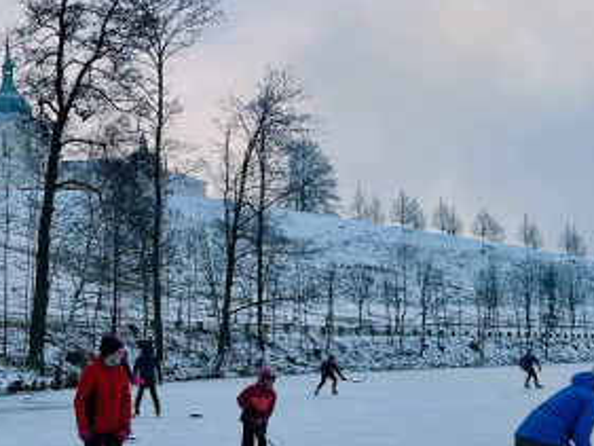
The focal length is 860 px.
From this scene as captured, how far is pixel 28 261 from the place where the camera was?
65.5 metres

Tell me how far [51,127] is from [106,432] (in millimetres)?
19307

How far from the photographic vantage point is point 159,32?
30615 millimetres

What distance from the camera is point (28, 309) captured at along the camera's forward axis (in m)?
48.8

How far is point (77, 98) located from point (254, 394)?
1698cm

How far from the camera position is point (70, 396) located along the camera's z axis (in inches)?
963

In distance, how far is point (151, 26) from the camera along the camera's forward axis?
26.5 m

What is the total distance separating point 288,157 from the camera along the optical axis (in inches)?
1594

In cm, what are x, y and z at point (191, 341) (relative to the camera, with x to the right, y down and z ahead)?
(-523, 586, 4233)

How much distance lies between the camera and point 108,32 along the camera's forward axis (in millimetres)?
25776

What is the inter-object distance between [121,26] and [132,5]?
0.71 metres

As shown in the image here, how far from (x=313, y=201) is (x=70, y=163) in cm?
1480

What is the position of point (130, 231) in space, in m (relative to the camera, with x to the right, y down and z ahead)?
(-6.98, 0.32, 35.63)

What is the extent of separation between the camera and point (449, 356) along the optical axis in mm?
55954

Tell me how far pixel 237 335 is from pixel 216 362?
877 centimetres

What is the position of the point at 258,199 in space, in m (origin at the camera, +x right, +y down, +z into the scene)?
(-1.82, -1.04, 39.74)

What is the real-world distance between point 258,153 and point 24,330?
13.9m

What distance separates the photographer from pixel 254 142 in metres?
39.2
